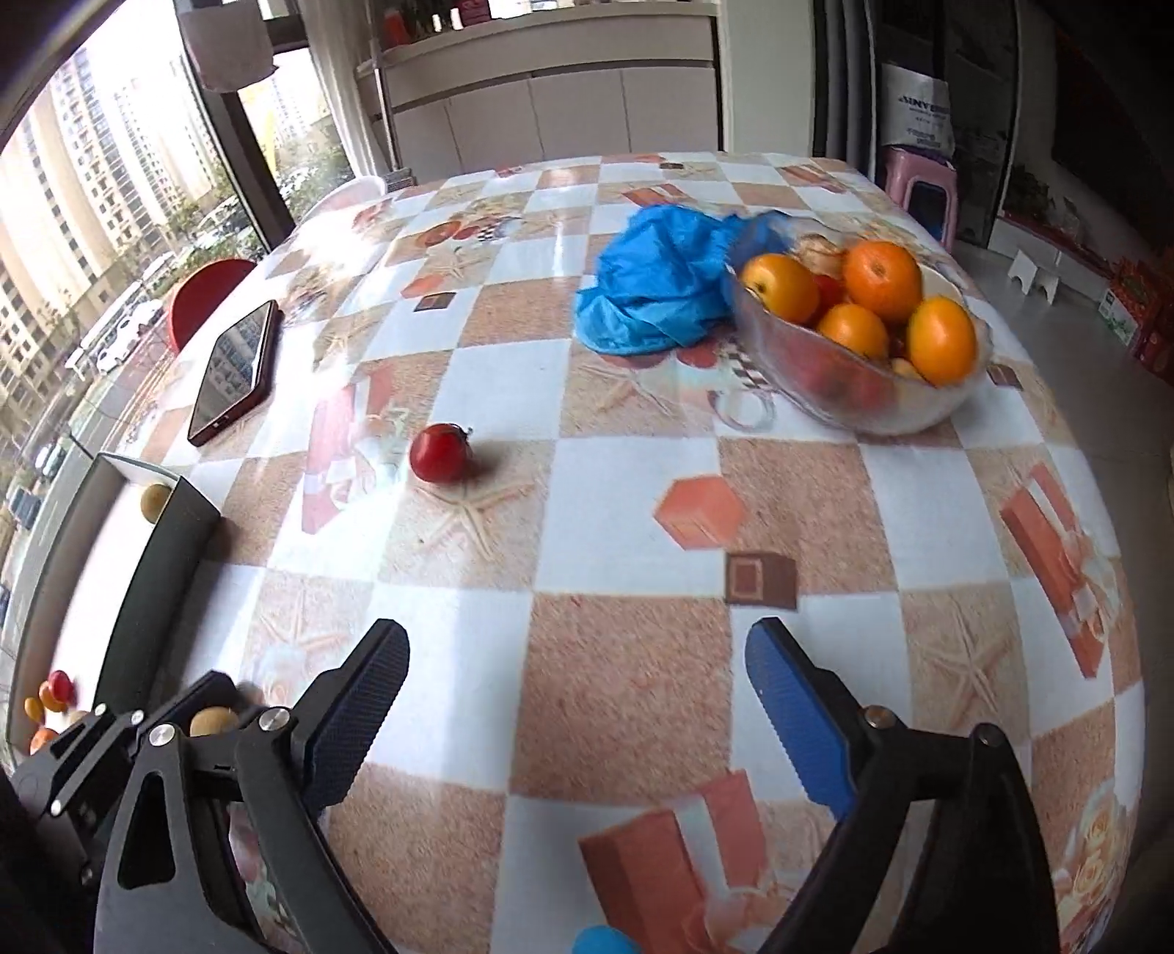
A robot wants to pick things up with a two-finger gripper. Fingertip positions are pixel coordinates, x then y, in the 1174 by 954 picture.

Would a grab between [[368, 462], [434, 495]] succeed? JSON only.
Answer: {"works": false, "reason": "slips"}

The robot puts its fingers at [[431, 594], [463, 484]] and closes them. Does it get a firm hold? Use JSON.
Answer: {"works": false, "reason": "finger_hits_object"}

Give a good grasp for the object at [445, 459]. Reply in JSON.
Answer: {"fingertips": [[397, 495], [495, 434]]}

